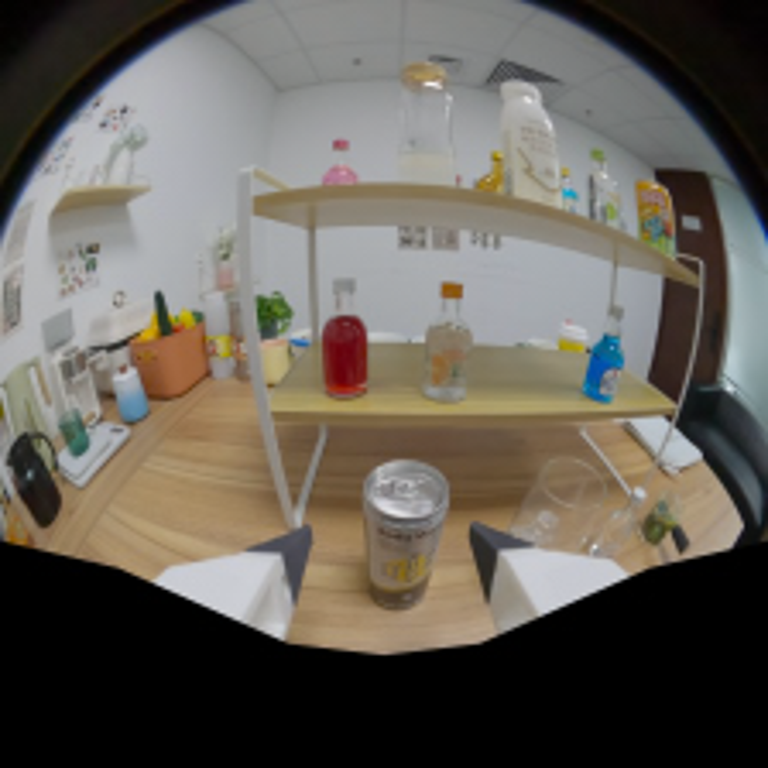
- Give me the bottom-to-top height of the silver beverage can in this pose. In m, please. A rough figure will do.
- Around 0.15 m
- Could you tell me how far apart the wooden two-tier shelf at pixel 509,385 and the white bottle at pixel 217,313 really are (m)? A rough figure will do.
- Around 0.64 m
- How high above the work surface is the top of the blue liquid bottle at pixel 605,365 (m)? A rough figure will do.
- Around 0.25 m
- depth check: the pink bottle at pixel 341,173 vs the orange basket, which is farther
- The orange basket
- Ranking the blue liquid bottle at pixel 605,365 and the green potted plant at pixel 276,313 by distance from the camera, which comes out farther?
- The green potted plant
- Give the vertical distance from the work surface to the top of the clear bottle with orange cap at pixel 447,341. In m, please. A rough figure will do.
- Around 0.25 m
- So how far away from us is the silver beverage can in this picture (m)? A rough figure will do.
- Around 0.17 m
